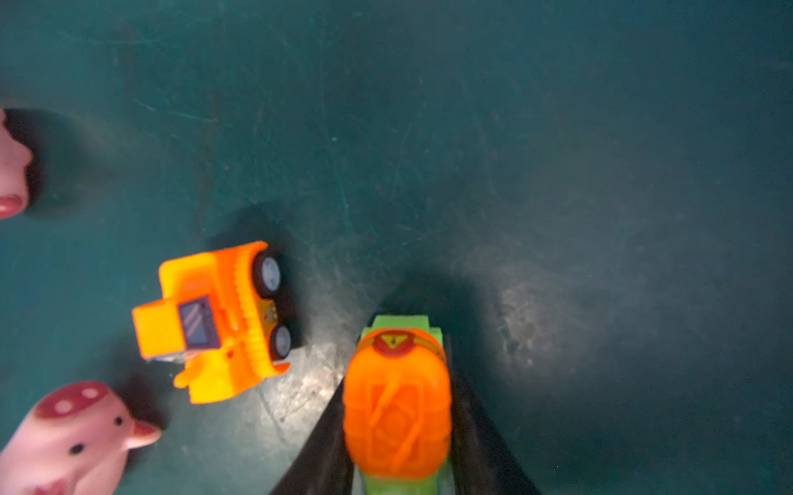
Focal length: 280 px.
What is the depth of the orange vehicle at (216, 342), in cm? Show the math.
True span ≈ 4.0 cm
Edge pixels: (198, 254), (228, 398)
Span in the image = sqrt((228 - 198)^2 + (398 - 254)^2) = 147 px
Distance = focal length * true span / span in the image = 280 * 4.0 / 147 = 7.6 cm
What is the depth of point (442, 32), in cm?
9.2
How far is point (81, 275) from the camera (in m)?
0.11
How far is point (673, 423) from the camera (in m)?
0.09
